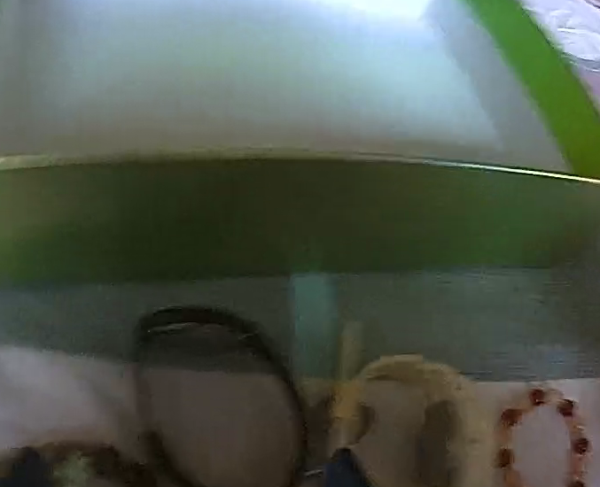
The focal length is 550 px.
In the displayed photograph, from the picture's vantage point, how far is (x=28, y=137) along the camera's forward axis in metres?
0.218

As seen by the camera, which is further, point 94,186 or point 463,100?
point 463,100

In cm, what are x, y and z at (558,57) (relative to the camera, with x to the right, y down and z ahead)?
(14.0, -10.0, 25.5)

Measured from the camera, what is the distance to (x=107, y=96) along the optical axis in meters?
0.244

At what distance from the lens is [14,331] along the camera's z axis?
0.568 ft

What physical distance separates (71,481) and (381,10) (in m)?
0.333

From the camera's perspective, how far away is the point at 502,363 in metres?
0.228

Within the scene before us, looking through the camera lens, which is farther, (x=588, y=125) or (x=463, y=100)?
(x=463, y=100)

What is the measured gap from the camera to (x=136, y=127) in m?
0.237

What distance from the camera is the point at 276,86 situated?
0.911ft

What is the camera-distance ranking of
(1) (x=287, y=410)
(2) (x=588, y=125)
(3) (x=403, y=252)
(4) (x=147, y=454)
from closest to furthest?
(4) (x=147, y=454), (1) (x=287, y=410), (3) (x=403, y=252), (2) (x=588, y=125)

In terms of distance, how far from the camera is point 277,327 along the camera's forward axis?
205 mm

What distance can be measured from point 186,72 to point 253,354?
15.2 centimetres

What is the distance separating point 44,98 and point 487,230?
206 mm

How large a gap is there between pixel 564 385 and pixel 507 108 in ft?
0.515

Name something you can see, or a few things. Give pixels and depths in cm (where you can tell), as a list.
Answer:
- red bead bracelet (541, 451)
- cream watch (438, 427): 19.2 cm
- black band (227, 410)
- empty green box (270, 216): 17.9 cm

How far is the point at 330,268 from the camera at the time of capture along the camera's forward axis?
8.65 inches

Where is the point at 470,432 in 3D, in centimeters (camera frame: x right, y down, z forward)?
(6.3, 6.4, 18.1)
